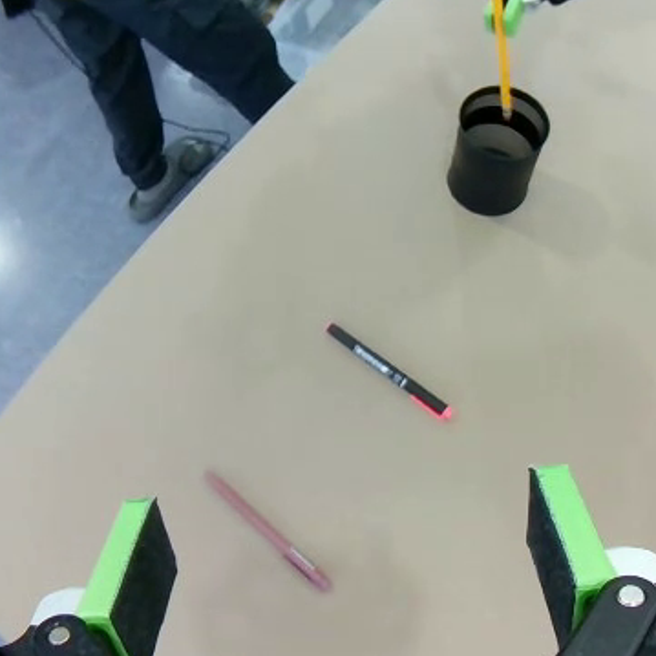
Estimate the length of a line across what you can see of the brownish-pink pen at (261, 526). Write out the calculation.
Actual size ≈ 14.3 cm
Opposite edges: (206, 473), (328, 589)
Size in pixels = √((328 - 206)² + (589 - 473)²) = 168 px
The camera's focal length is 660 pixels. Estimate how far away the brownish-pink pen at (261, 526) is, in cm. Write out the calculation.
Distance = focal length × actual size / size in pixels = 660 × 14.3 / 168 = 56.2 cm
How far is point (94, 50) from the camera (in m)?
1.185
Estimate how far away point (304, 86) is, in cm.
71.0
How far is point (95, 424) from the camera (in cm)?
57.5
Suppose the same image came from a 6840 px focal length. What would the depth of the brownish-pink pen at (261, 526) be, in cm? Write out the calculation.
Distance = focal length × actual size / size in pixels = 6840 × 14.3 / 168 = 582.2 cm
